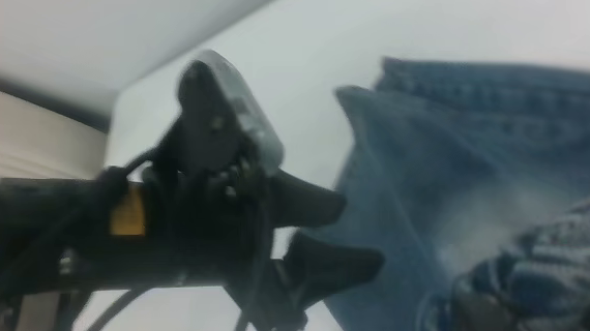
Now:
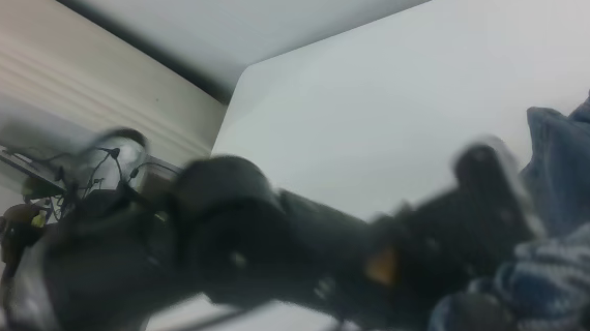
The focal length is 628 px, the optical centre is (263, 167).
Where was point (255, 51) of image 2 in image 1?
[124, 74]
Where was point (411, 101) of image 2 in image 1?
[274, 101]
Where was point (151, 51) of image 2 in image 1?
[16, 90]
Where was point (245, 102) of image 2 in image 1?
[123, 127]
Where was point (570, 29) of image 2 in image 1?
[401, 9]
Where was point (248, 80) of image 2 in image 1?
[122, 104]
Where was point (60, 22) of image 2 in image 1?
out of view
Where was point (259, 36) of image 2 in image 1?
[124, 59]
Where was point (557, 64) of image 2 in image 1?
[394, 45]
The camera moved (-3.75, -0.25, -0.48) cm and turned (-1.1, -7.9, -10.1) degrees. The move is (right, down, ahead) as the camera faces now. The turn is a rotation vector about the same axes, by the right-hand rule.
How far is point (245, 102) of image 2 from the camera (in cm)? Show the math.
In image 1: (123, 127)
Lens distortion: small
Without the rotation = (123, 127) rotated by (1.1, 7.9, 10.1) degrees = (221, 100)
Disparity in x = 221 - 245 = -24 px
Pixels from centre = 221 - 263 = -42 px
Depth = (focal length × move right - pixels from centre × move ahead) / disparity = (628 × (-3.75) - (-42) × (-0.48)) / (-24) = (-2355 - 20.16) / (-24) = -2375.16 / (-24) = 99.0 cm
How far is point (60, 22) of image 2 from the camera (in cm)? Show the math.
In image 1: out of view, so can't triangulate
Depth by eye ≈ 106.7 cm
